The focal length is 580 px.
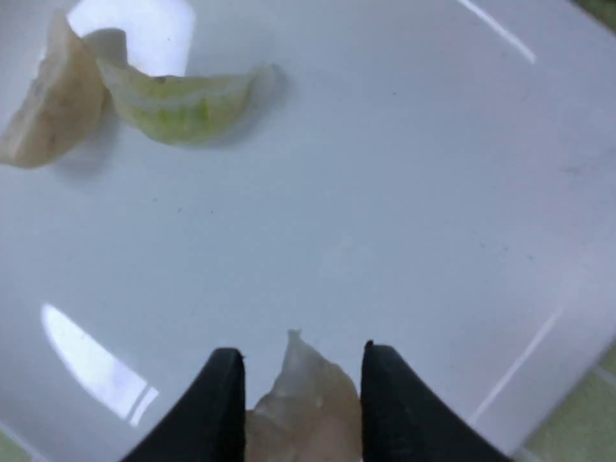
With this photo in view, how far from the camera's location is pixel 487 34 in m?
0.190

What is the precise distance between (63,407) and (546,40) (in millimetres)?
218

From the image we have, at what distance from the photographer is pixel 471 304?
8.01 inches

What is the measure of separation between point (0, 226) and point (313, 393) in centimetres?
16.5

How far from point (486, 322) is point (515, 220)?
3.6cm

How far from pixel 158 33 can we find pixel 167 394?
0.442 ft

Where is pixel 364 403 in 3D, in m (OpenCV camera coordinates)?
(0.011, 0.033, 0.112)

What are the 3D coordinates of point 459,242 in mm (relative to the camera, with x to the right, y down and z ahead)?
(52, 4, 201)

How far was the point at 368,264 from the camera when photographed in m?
0.206

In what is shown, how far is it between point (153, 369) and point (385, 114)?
129 millimetres

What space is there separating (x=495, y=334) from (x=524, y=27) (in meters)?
0.100

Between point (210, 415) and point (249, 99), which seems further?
point (249, 99)

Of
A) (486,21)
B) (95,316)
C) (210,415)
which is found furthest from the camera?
(95,316)

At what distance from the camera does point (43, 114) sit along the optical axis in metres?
0.193

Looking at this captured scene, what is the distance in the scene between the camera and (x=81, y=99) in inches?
7.71

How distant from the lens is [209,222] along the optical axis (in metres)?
0.212

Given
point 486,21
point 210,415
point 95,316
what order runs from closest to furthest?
point 210,415, point 486,21, point 95,316

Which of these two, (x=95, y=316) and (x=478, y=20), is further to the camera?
(x=95, y=316)

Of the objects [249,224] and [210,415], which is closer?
[210,415]

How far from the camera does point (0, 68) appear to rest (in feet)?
0.691

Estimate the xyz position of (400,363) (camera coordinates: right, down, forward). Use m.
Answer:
(0.017, 0.024, 0.107)

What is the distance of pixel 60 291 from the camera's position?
22.3 centimetres

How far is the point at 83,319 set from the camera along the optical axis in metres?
0.224
